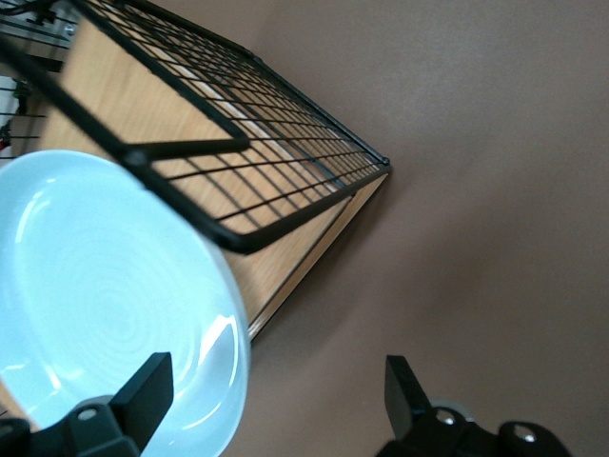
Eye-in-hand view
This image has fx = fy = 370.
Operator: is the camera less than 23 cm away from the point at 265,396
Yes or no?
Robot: No
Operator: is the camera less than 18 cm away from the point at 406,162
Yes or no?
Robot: No
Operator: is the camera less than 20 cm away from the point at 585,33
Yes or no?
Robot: No
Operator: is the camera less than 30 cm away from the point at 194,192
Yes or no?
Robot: Yes
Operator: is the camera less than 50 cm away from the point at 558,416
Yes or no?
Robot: Yes
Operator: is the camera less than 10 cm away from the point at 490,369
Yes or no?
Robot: No
